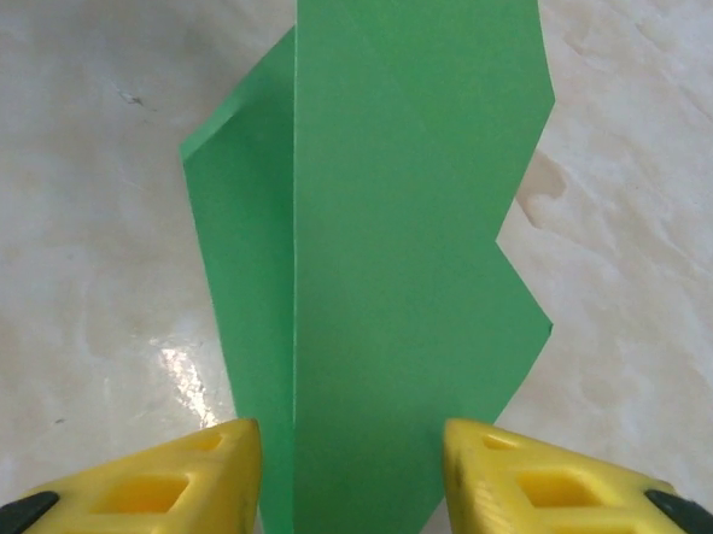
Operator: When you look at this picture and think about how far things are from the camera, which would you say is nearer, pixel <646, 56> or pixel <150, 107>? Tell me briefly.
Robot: Pixel <150, 107>.
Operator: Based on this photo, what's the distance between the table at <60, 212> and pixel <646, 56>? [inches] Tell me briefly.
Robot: Somewhere around 9.4 inches.
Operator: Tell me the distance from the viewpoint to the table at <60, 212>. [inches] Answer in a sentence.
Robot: The camera is 4.9 inches from the table at <60, 212>.
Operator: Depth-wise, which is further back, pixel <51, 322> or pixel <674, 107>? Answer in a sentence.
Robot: Pixel <674, 107> is further away.
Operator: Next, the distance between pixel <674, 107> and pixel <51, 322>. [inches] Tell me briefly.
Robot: About 9.4 inches, straight-line.
